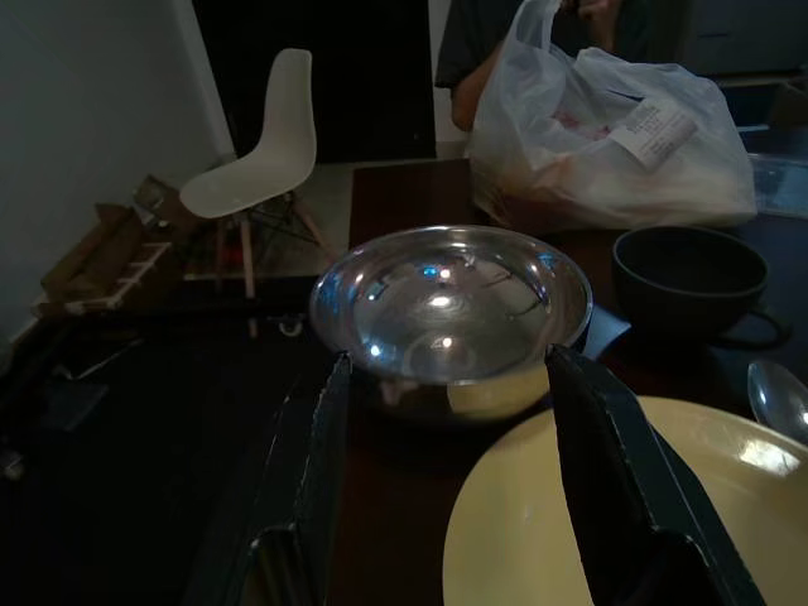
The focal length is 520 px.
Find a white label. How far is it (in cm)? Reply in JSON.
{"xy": [657, 125], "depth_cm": 45.3}
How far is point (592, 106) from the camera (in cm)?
54.2
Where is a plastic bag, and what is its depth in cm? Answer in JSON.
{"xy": [605, 140], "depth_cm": 47.5}
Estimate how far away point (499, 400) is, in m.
0.26
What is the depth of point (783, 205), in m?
0.53
